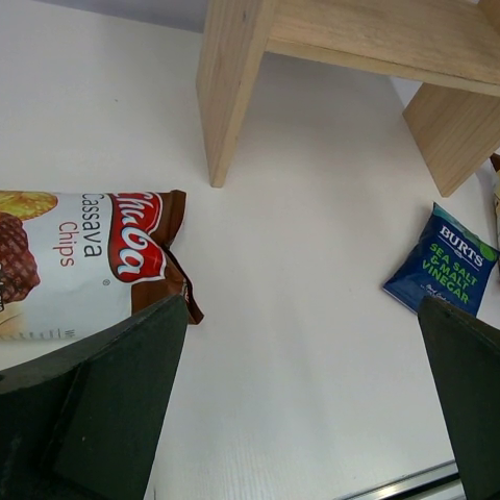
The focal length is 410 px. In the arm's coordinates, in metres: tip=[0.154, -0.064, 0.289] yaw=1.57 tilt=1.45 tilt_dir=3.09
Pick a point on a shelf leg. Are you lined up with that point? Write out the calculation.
Shelf leg: at (239, 25)
Where the gripper would land if lowered vertically: (200, 431)
Offset right in the picture ≈ -0.040 m, ignoring height (the point only appears right of the landing spot because of the viewpoint)
Offset up in the picture ≈ 0.335 m
Picture right, in the arm's axes = (cos(yaw), sin(yaw)) = (cos(1.57), sin(1.57)) = (0.001, 1.000)
Picture up, in the arm's axes = (-sin(yaw), cos(yaw)) = (-1.000, 0.001)
Move = offset right * picture right + offset up * picture up = -0.040 * (0.001, 1.000) + 0.335 * (-1.000, 0.001) = (-0.335, -0.040) m
New position = tip + move = (0.154, -0.064) + (-0.335, -0.040) = (-0.181, -0.104) m
Distance to move = sqrt((-0.335)^2 + (-0.040)^2) = 0.337 m
Lined up (within 0.02 m)? 0.337 >= 0.02, so no
